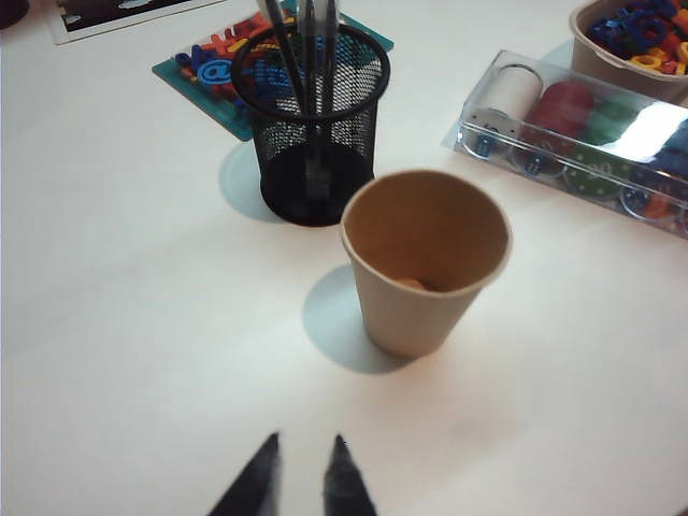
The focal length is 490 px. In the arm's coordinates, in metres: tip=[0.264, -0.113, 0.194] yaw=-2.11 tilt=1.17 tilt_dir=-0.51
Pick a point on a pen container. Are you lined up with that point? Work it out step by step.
Pen container: pixel (313, 129)
Where the gripper would land if lowered vertically: below the picture
Gap right in the picture ≈ -0.020 m
Gap up in the picture ≈ 0.190 m
Picture right, in the arm's axes = (cos(yaw), sin(yaw)) = (cos(-2.11), sin(-2.11)) = (-0.513, -0.858)
Picture up, in the arm's axes = (-sin(yaw), cos(yaw)) = (0.858, -0.513)
Move = gap right * picture right + gap up * picture up = -0.020 * (-0.513, -0.858) + 0.190 * (0.858, -0.513) = (0.173, -0.080) m
Goal = tip + move = (0.264, -0.113) + (0.173, -0.080) = (0.437, -0.193) m
Length of the move = sqrt(0.173^2 + (-0.080)^2) = 0.191 m
Lined up (within 0.02 m)? 0.191 >= 0.02, so no
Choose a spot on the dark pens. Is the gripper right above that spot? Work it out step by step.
Dark pens: pixel (309, 65)
Where the gripper would land if lowered vertically: below the picture
Gap right in the picture ≈ -0.027 m
Gap up in the picture ≈ 0.250 m
Picture right, in the arm's axes = (cos(yaw), sin(yaw)) = (cos(-2.11), sin(-2.11)) = (-0.513, -0.858)
Picture up, in the arm's axes = (-sin(yaw), cos(yaw)) = (0.858, -0.513)
Move = gap right * picture right + gap up * picture up = -0.027 * (-0.513, -0.858) + 0.250 * (0.858, -0.513) = (0.228, -0.105) m
Goal = tip + move = (0.264, -0.113) + (0.228, -0.105) = (0.492, -0.218) m
Length of the move = sqrt(0.228^2 + (-0.105)^2) = 0.251 m
Lined up (within 0.02 m)? 0.251 >= 0.02, so no
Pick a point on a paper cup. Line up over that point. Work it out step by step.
Paper cup: pixel (425, 263)
Where the gripper would land if lowered vertically: below the picture
Gap right in the picture ≈ 0.042 m
Gap up in the picture ≈ 0.151 m
Picture right, in the arm's axes = (cos(yaw), sin(yaw)) = (cos(-2.11), sin(-2.11)) = (-0.513, -0.858)
Picture up, in the arm's axes = (-sin(yaw), cos(yaw)) = (0.858, -0.513)
Move = gap right * picture right + gap up * picture up = 0.042 * (-0.513, -0.858) + 0.151 * (0.858, -0.513) = (0.108, -0.113) m
Goal = tip + move = (0.264, -0.113) + (0.108, -0.113) = (0.372, -0.226) m
Length of the move = sqrt(0.108^2 + (-0.113)^2) = 0.156 m
Lined up before the move (within 0.02 m)? 0.156 >= 0.02, so no
